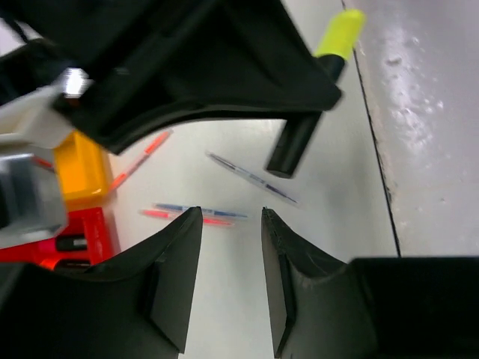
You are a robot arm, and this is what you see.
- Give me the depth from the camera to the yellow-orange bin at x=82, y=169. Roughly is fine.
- 43 cm
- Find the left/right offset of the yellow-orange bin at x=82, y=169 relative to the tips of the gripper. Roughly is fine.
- 22 cm left
